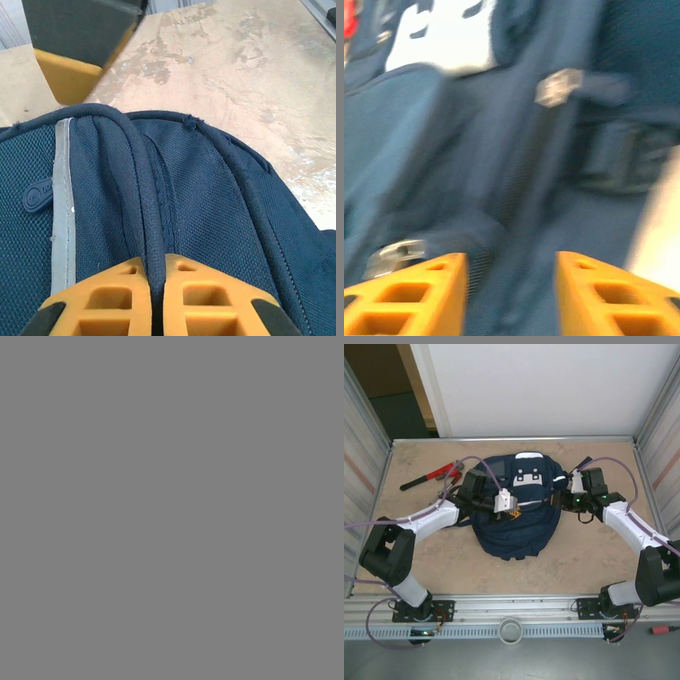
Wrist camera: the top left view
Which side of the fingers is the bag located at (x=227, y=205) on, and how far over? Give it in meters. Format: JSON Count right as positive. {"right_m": 0.029}
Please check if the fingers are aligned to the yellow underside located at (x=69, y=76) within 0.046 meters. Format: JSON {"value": false}
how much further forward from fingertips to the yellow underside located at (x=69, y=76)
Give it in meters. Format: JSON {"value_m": 0.088}
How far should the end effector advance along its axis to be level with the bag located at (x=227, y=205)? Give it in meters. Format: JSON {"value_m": 0.023}
